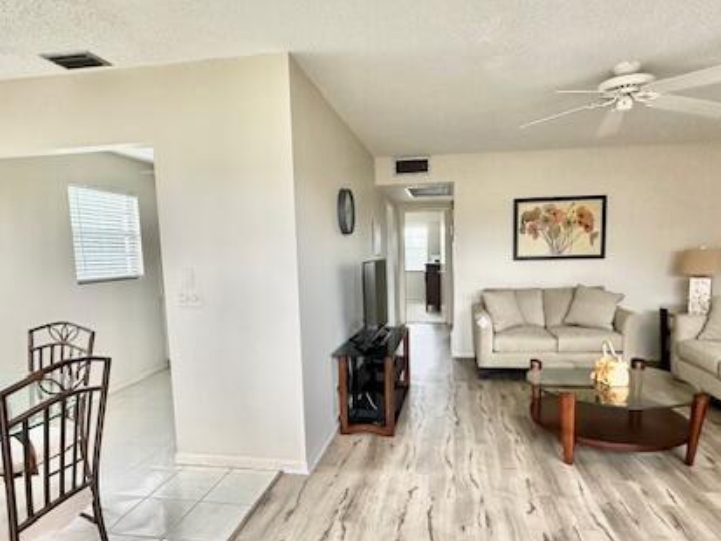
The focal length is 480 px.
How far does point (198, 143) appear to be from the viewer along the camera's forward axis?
2.83 meters

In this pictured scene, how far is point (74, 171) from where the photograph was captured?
4.42 m

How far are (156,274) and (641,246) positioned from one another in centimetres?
537

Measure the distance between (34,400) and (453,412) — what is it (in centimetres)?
282

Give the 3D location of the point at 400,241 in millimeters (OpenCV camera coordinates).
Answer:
(678, -449, 7929)

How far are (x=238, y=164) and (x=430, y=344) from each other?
14.5 feet

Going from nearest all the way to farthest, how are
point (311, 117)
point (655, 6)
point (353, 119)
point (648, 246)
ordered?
1. point (655, 6)
2. point (311, 117)
3. point (353, 119)
4. point (648, 246)

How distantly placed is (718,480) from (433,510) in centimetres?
165

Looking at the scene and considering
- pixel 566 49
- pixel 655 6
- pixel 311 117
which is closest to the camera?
pixel 655 6

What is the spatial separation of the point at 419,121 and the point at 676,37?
6.29ft

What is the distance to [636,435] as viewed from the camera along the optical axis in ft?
9.32

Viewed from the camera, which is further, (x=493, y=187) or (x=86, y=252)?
(x=493, y=187)

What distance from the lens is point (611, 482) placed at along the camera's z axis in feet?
8.43

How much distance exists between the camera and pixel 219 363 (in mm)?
2875

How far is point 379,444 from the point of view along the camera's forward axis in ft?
10.6

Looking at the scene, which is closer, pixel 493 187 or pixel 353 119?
pixel 353 119

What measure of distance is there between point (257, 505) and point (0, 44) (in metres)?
2.70

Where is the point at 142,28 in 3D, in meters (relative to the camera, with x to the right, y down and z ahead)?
(-1.04, -1.14, 2.42)

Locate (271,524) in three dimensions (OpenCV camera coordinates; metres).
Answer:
(-0.44, 1.27, 2.30)

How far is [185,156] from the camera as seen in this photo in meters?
2.85

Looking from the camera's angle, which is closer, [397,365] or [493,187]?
[397,365]

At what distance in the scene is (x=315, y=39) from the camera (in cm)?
253

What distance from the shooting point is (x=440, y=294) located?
9.48m
